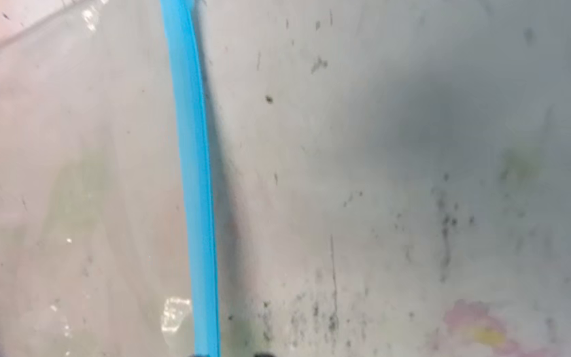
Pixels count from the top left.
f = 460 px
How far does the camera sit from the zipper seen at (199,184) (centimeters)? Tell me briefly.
Relative to the camera, the zipper seen at (199,184) sits at a depth of 16.4 centimetres.
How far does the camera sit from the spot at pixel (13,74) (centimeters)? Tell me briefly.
Relative to the camera, the spot at pixel (13,74) sits at a depth of 19.9 centimetres.
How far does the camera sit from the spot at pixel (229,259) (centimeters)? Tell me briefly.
Relative to the camera, the spot at pixel (229,259) sits at a depth of 16.6 centimetres.
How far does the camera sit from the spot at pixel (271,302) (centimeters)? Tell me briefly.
Relative to the camera, the spot at pixel (271,302) sits at a depth of 16.2 centimetres.
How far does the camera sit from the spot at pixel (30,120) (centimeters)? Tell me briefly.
Relative to the camera, the spot at pixel (30,120) sits at a depth of 19.5 centimetres.
